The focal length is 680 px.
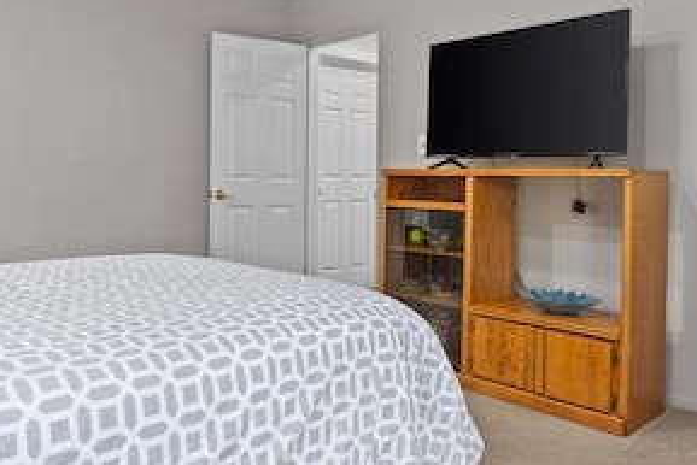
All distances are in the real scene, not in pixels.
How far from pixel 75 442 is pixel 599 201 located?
2.96 meters

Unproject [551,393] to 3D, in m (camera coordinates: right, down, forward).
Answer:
(0.94, 0.73, 3.19)

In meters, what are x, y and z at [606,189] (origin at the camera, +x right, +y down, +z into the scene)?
(1.32, -0.23, 3.45)

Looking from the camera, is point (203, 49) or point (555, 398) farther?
point (203, 49)

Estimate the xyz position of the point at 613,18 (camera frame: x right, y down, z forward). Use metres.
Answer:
(1.22, -0.99, 3.04)

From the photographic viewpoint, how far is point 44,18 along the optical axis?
391 cm

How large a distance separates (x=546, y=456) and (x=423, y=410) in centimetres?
117

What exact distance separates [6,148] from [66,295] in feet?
7.75

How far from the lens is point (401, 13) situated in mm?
4332

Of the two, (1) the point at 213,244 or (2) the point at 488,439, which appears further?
(1) the point at 213,244

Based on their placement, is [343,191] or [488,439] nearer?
[488,439]

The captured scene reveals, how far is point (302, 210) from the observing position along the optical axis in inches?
201

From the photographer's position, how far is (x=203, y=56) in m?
4.62

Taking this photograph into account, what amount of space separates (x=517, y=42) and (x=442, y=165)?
84 centimetres

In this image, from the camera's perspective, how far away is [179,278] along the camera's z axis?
2.13 m

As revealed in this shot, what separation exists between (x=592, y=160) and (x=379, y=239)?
1.30 m

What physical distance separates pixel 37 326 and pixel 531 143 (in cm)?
259

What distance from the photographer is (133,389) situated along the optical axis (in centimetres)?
125

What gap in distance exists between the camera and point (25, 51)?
385cm

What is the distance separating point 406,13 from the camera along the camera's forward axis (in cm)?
430

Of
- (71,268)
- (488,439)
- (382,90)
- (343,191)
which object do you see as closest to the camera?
(71,268)

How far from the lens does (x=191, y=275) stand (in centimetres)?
218

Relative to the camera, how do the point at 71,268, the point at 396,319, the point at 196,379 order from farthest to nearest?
1. the point at 71,268
2. the point at 396,319
3. the point at 196,379
